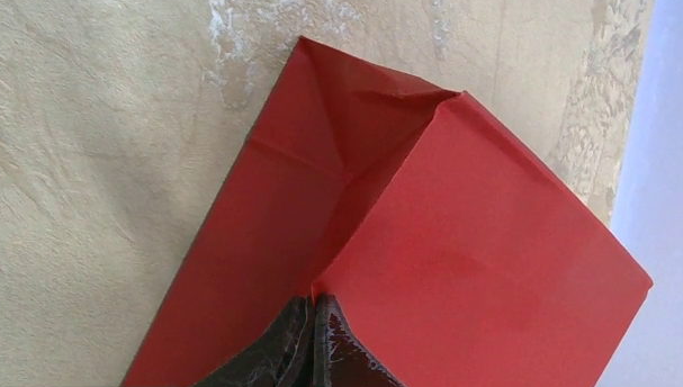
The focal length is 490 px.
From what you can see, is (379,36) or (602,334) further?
(602,334)

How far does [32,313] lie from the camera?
0.15 m

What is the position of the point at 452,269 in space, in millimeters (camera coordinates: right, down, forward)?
(41, 28, 177)

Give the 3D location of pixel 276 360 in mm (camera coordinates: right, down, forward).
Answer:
(-12, 31, 89)

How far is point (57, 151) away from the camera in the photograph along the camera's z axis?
140 mm

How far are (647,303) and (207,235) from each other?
444mm

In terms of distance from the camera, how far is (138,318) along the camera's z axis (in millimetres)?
170

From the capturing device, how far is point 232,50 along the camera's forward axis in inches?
6.50

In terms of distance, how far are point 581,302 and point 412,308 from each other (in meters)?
0.11

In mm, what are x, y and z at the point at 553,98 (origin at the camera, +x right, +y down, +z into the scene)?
(130, -58, 302)

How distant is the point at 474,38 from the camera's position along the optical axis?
0.786 ft

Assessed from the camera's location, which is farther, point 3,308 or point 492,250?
point 492,250

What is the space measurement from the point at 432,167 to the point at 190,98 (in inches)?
3.26

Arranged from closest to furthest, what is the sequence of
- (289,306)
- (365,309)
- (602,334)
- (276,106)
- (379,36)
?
1. (289,306)
2. (365,309)
3. (276,106)
4. (379,36)
5. (602,334)

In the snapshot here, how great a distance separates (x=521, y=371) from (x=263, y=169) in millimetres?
151

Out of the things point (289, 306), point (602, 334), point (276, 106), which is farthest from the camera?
point (602, 334)

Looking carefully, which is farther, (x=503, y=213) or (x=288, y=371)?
(x=503, y=213)

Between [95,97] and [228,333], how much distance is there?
92 millimetres

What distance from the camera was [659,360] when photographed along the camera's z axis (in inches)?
18.05

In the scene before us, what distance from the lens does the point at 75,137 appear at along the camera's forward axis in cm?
14.2

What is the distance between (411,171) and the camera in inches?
6.20

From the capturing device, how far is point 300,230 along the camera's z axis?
0.18m

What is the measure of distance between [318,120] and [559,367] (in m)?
0.17
